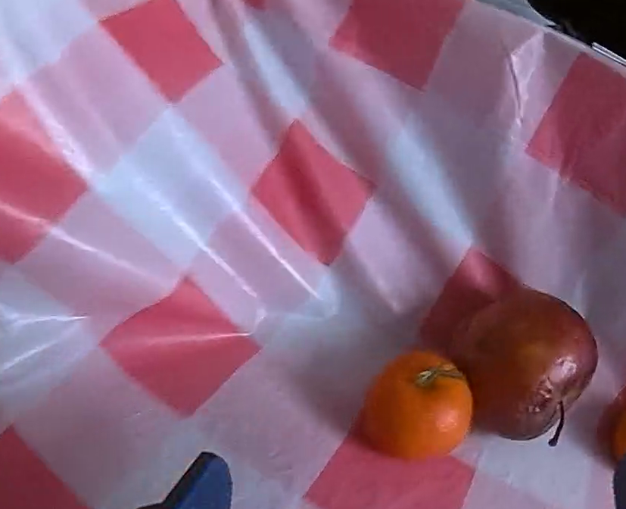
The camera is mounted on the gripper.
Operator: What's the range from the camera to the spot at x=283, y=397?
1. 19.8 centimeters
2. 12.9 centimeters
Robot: 1.
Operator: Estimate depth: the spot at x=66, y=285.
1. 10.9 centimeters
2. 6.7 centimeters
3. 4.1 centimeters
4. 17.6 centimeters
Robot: 4.
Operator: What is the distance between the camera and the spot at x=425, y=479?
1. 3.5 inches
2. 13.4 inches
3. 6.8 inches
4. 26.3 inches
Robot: 3.
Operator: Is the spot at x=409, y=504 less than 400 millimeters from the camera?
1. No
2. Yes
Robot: 2.
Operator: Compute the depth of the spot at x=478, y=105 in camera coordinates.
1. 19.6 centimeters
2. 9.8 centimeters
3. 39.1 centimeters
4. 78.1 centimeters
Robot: 1.
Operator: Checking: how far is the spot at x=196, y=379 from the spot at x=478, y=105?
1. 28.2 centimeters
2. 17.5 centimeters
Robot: 2.
